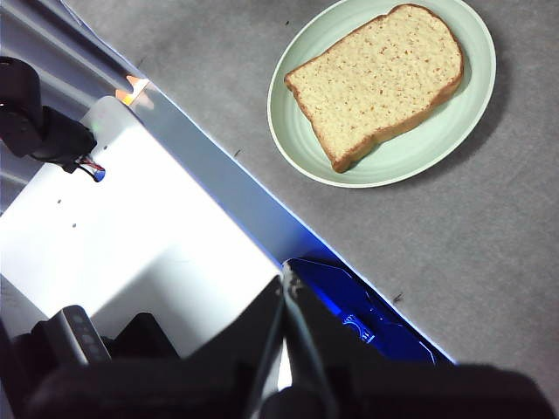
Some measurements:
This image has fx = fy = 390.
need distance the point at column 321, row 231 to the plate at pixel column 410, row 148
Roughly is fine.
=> The vector from the point at column 321, row 231 to the plate at pixel column 410, row 148 has a length of 4 inches.
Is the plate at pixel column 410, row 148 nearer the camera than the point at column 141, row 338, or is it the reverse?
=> Measured from the camera, the closer of the plate at pixel column 410, row 148 and the point at column 141, row 338 is the plate at pixel column 410, row 148.
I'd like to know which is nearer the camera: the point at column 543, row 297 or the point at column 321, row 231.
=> Measured from the camera, the closer of the point at column 543, row 297 and the point at column 321, row 231 is the point at column 543, row 297.
